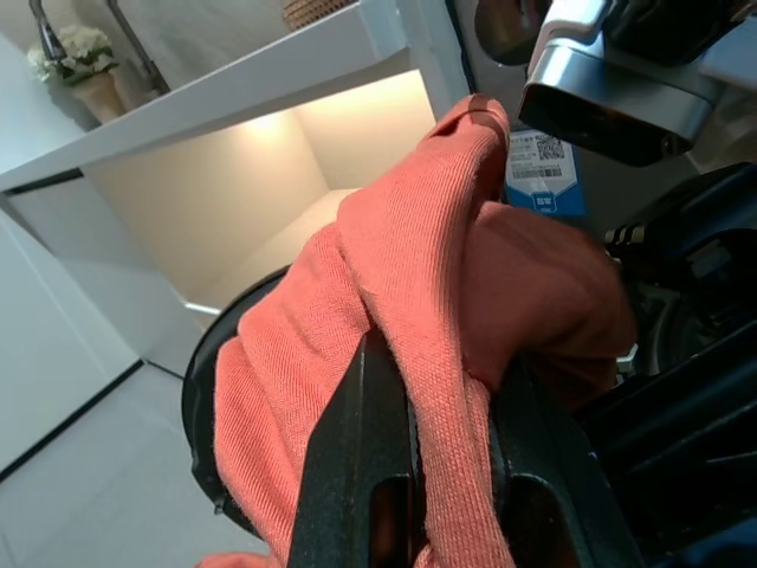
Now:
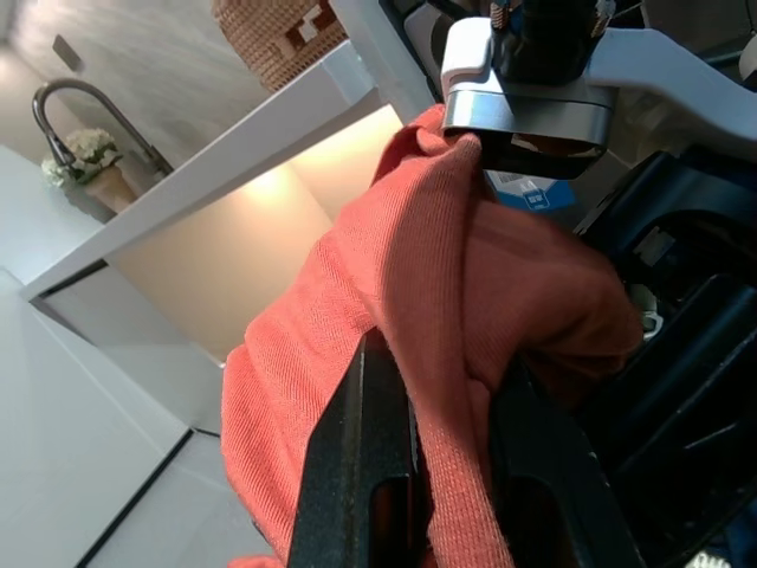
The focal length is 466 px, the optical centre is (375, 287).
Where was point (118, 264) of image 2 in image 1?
[94, 176]
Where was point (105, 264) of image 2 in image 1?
[81, 174]
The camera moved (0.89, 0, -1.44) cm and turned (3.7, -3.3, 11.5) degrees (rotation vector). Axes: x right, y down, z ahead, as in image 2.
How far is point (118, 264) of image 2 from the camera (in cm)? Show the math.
Match in image 1: (94, 176)
Lens distortion: small
With the camera's turn undone = (94, 176) rotated by (-3.7, 3.3, -11.5) degrees = (119, 263)
Disparity in x = 119 − 118 = 1 px, too small to triangulate
Estimated depth ≈ 94.0 cm
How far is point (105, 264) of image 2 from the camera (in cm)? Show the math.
Match in image 1: (81, 174)
Lens distortion: small
With the camera's turn undone = (81, 174) rotated by (-3.7, 3.3, -11.5) degrees = (107, 264)
Disparity in x = 107 − 105 = 2 px, too small to triangulate
Estimated depth ≈ 96.7 cm
